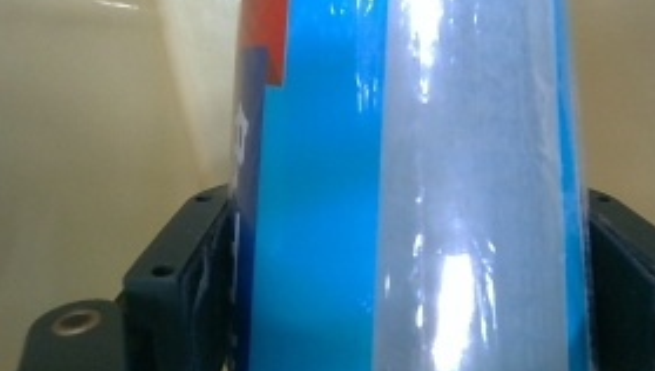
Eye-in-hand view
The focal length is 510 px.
* **the surface at <433, 268> depth estimate:** 0.066 m
* **the surface at <10, 50> distance to camera:** 0.108 m
* **measured depth of the surface at <649, 367>:** 0.069 m
* **estimated depth of the surface at <31, 109>:** 0.112 m
* **the surface at <10, 50> ↔ the surface at <606, 165> distance:** 0.244 m
* **true distance the surface at <31, 109> to the surface at <611, 156>:** 0.240 m
